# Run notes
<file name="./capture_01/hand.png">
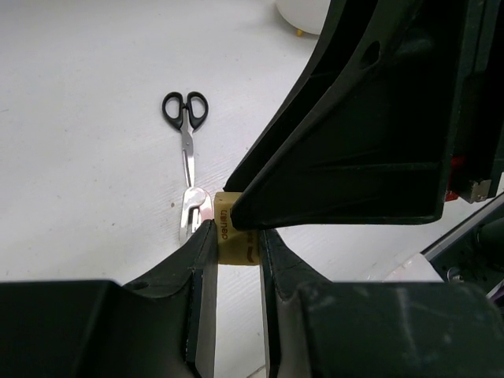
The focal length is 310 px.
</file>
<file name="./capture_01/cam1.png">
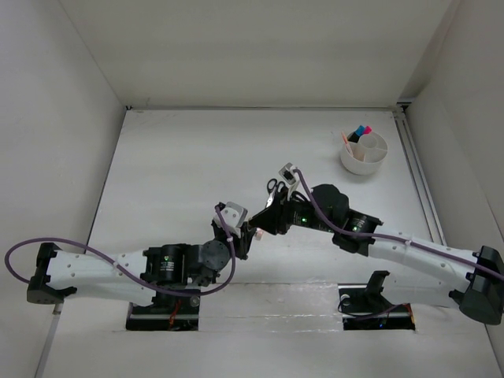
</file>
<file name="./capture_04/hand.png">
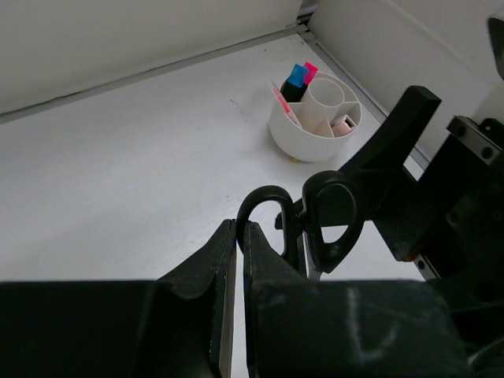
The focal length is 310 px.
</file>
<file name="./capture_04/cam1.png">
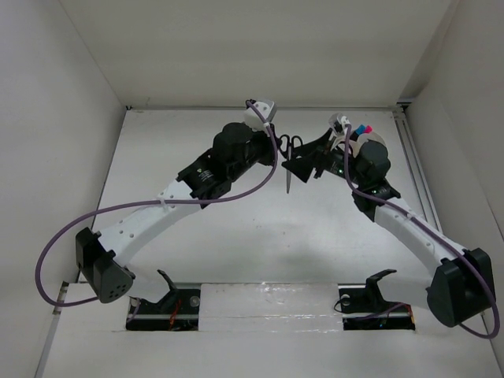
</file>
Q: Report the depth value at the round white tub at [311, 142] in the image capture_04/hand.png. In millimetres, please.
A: I'd estimate 494mm.
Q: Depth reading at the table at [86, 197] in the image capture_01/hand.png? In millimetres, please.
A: Around 360mm.
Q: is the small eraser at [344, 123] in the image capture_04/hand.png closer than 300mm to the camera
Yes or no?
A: No
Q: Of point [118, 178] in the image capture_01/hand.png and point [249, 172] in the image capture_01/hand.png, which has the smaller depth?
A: That would be point [249, 172] in the image capture_01/hand.png.
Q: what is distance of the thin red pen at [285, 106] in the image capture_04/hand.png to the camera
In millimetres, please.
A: It's roughly 485mm from the lens.
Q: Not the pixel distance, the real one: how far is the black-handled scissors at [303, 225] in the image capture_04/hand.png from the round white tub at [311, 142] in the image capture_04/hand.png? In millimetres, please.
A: The distance is about 355mm.
